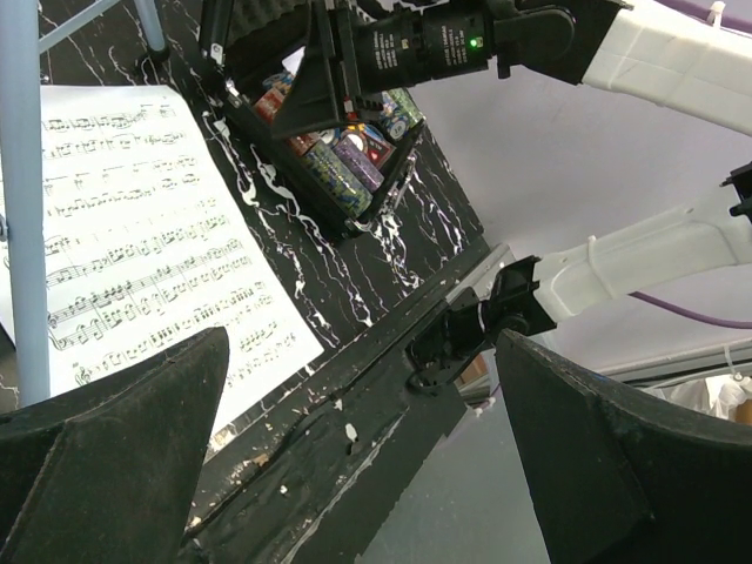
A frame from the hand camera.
Does a move to the right take the gripper away from the stand leg located at (29, 235)?
a: Yes
b: No
a
The stand leg located at (29, 235) is the goal; which way does the page located at (155, 259) move relative to the camera: farther or closer?
a: farther
b: closer
b
Should the page located at (155, 259) go left or right, in this view, to end up in line with the gripper?
a: right
b: left
a
